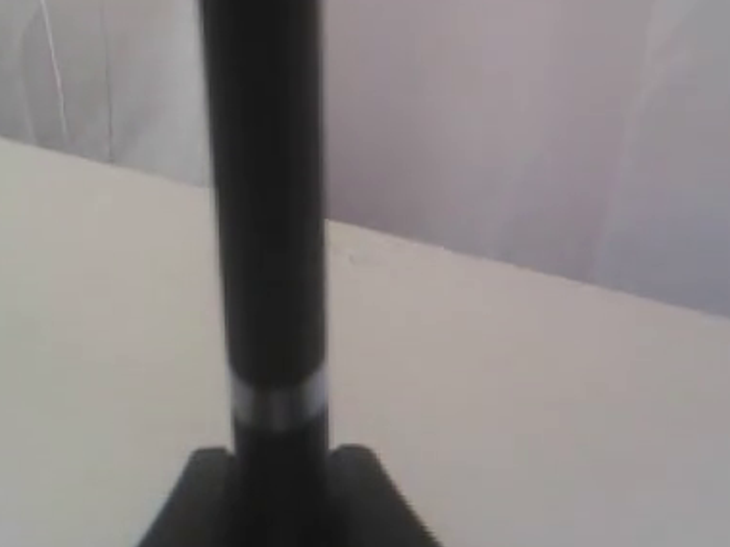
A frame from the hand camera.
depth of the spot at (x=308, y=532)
From the lens, the spot at (x=308, y=532) is about 10.0 cm away.
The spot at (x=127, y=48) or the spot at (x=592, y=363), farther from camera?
Between the spot at (x=127, y=48) and the spot at (x=592, y=363), the object deeper in the scene is the spot at (x=127, y=48).
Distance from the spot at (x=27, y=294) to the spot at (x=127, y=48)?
The distance of the spot at (x=127, y=48) from the spot at (x=27, y=294) is about 25.3 cm.
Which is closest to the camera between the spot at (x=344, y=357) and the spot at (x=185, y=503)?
Comparing how far the spot at (x=344, y=357) and the spot at (x=185, y=503) are from the camera, the nearer is the spot at (x=185, y=503).
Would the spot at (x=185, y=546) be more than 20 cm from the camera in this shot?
No.
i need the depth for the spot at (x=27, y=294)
The z-distance from the camera to the spot at (x=27, y=294) is 57.9 cm.
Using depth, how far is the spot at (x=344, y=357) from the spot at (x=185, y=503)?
In the real scene, the spot at (x=344, y=357) and the spot at (x=185, y=503) are separated by 45.6 cm, point to point.
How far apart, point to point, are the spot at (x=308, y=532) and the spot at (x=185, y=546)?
The distance of the spot at (x=308, y=532) from the spot at (x=185, y=546) is about 1.4 cm.
